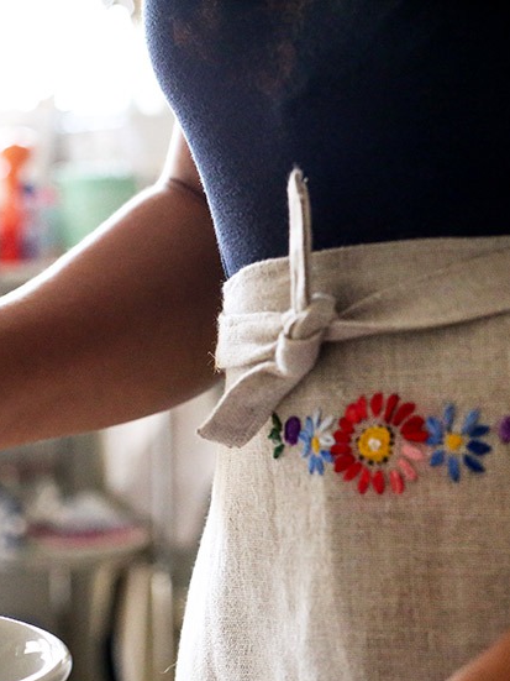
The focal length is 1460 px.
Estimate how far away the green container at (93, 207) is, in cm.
240.2
